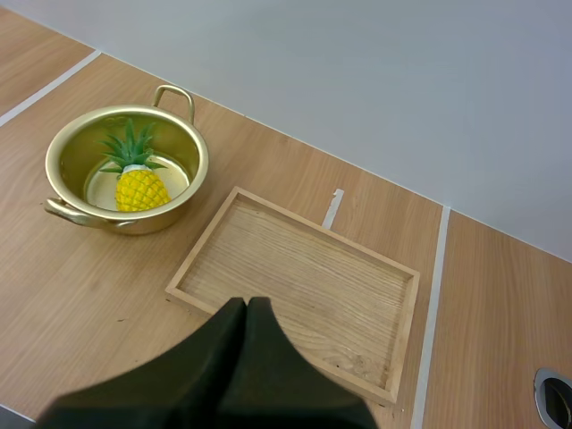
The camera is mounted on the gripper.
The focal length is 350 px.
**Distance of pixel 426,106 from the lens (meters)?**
0.420 meters

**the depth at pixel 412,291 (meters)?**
0.416 meters

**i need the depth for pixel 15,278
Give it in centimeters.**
35.3 centimeters

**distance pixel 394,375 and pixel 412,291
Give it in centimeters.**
10.2 centimeters

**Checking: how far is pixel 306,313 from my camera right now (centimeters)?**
39.1 centimeters

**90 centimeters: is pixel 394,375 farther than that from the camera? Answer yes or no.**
no

